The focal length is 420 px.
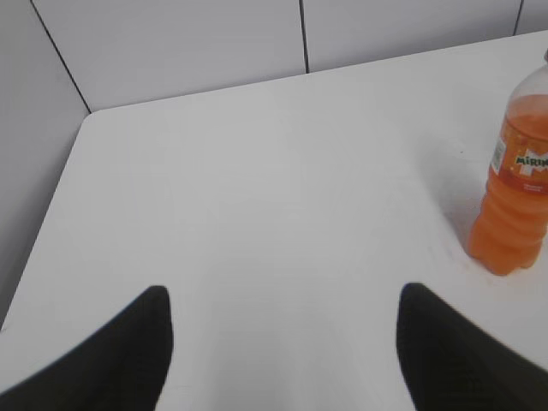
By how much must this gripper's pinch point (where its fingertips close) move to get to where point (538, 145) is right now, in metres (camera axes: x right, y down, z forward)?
(0.186, -0.068, 0.184)

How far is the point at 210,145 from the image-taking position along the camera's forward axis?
24.12 inches

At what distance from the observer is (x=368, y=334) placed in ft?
1.217

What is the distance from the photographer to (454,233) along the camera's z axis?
43.6 centimetres

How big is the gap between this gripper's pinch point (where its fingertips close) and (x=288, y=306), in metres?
0.292

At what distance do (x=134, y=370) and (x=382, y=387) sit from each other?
295mm

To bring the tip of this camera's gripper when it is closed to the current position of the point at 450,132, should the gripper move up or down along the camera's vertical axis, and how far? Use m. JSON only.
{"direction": "up", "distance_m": 0.113}

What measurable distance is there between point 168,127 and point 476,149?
0.443 m

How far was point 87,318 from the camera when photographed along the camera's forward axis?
428mm

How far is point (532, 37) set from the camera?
69.5 cm

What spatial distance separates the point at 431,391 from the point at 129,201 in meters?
0.504

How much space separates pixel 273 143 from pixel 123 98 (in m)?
0.308

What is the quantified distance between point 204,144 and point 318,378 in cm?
37.5

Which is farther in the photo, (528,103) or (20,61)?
(20,61)

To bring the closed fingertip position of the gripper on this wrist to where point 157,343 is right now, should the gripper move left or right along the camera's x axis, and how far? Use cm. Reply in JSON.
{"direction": "left", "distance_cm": 3.2}

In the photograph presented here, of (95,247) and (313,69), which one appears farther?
(313,69)

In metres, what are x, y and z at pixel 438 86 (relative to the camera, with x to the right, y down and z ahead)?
(0.245, -0.156, 0.632)

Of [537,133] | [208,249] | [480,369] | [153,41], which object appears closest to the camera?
[480,369]

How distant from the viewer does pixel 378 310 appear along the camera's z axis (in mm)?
386

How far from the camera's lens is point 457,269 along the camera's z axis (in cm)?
40.5

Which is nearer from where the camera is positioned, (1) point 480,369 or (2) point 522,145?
(1) point 480,369

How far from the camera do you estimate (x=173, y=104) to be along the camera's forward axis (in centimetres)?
71.7

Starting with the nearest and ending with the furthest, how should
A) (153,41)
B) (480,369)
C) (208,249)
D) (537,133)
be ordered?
(480,369)
(537,133)
(208,249)
(153,41)

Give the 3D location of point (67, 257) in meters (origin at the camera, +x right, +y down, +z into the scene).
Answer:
(-0.240, 0.076, 0.493)

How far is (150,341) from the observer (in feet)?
0.333

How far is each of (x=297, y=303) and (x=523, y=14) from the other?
63.6cm

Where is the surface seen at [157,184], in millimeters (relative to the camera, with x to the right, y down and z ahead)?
(-156, -10, 566)
